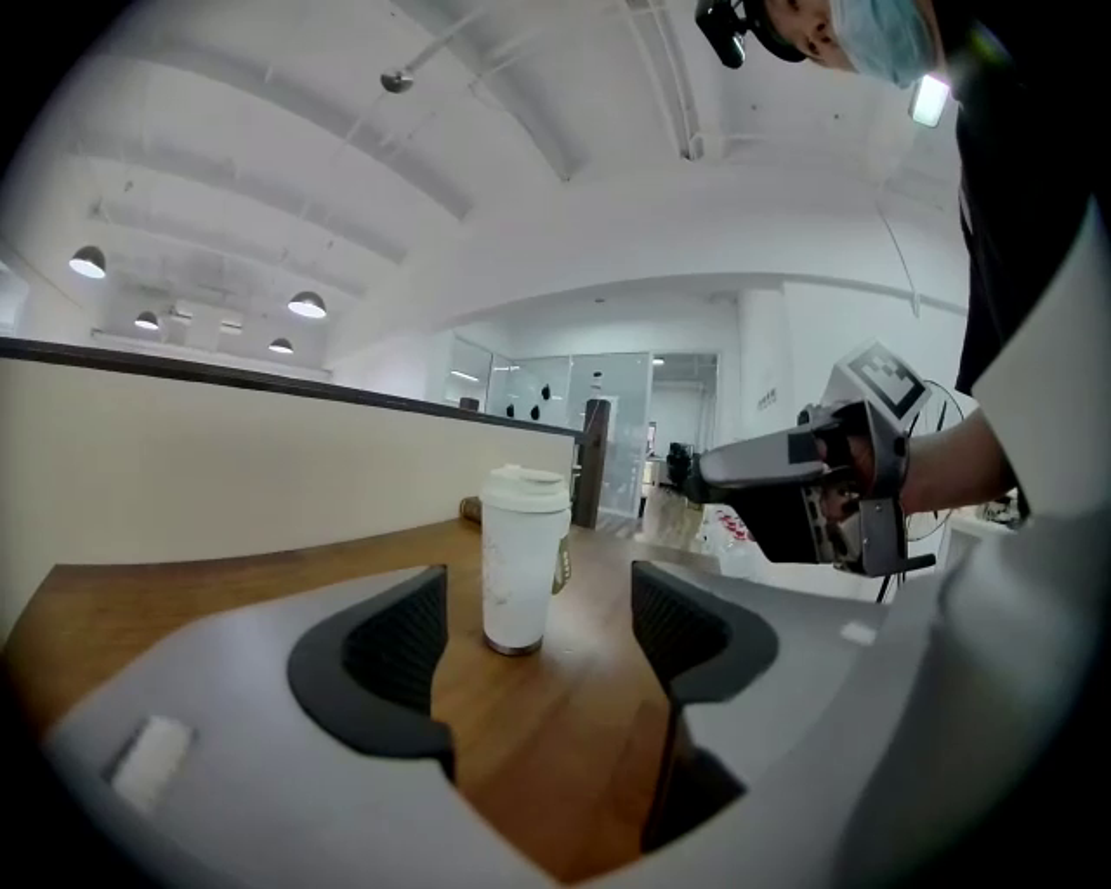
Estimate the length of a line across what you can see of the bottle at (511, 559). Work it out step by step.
Real size ≈ 7.4 cm
Opposite edges: (481, 559), (559, 559)
Size in the image = 559 - 481 = 78 px
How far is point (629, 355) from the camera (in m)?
3.637
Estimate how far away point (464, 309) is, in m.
2.490
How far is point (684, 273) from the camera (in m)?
1.476
